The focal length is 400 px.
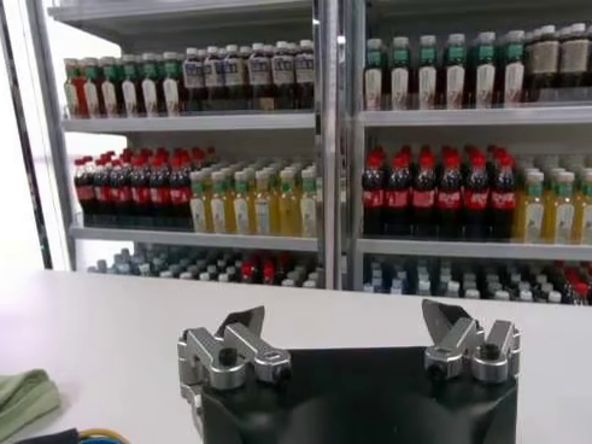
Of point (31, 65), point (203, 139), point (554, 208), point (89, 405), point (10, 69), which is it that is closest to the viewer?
point (89, 405)

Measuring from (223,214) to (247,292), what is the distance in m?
0.65

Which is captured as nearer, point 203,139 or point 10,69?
point 10,69

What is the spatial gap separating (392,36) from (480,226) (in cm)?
67.7

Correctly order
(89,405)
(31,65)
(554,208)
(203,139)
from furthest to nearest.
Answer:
(31,65)
(203,139)
(554,208)
(89,405)

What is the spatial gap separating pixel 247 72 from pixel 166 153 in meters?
0.46

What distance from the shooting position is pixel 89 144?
2.11 m

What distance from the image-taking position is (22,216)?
2.33 meters

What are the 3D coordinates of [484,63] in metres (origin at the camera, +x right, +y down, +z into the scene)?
(0.497, -0.419, 0.995)

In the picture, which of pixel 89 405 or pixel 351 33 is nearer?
pixel 89 405

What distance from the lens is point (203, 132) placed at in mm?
1555

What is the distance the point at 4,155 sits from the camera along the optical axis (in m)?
2.26

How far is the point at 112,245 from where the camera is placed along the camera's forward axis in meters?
2.14

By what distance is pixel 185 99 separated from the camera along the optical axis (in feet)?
4.16

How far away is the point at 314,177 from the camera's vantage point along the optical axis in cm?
117.1

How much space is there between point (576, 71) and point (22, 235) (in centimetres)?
269.6

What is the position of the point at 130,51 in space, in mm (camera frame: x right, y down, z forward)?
(-647, -673, 1625)

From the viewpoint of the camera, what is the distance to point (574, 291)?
3.393ft

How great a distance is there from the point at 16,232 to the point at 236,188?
1788 mm

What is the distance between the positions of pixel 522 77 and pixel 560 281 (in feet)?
2.00

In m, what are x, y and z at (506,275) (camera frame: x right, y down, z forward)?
(0.672, 0.171, 1.192)

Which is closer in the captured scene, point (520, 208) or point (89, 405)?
point (89, 405)

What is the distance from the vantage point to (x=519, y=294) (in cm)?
106.1
